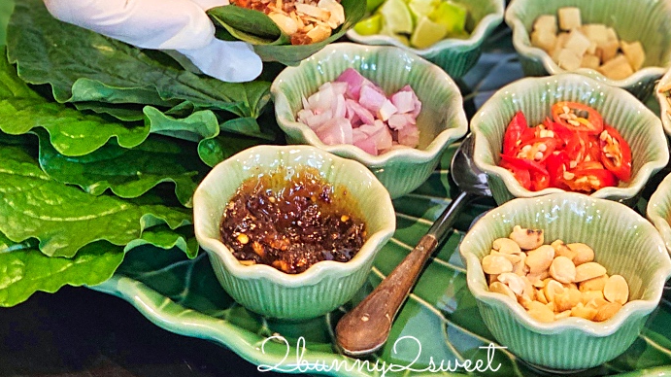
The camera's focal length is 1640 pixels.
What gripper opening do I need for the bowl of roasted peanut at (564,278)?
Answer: 7.0cm
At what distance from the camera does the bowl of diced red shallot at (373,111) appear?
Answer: 64.8cm
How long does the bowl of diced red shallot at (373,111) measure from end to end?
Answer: 7.8cm
